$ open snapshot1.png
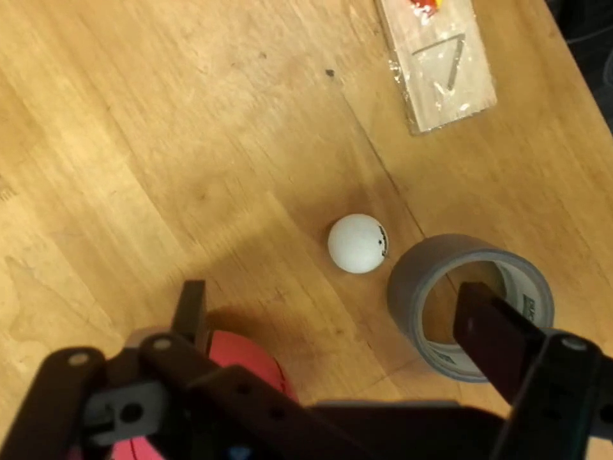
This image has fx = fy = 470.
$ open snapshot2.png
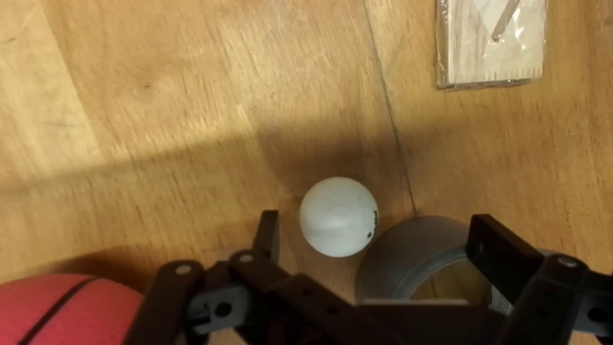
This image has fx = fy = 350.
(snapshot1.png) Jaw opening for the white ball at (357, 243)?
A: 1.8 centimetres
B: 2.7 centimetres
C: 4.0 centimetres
C
